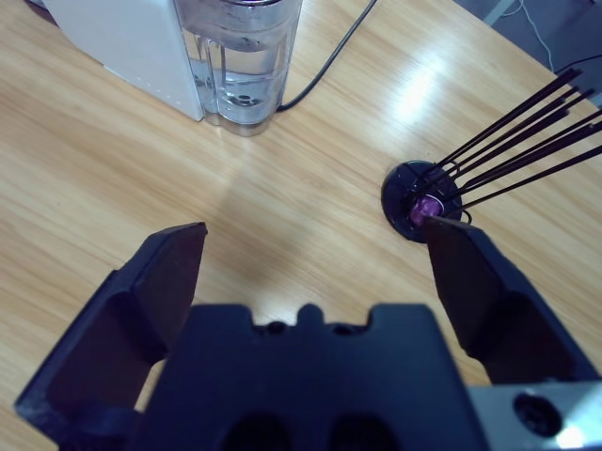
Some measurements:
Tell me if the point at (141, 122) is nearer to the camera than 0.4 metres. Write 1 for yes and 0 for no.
1
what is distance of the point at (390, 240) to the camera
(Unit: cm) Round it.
35 centimetres
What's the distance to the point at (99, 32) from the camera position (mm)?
256 millimetres
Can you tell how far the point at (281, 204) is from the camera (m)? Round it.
0.33 metres
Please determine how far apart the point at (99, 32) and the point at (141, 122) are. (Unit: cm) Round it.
9 centimetres
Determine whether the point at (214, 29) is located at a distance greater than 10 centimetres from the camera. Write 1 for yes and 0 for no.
1
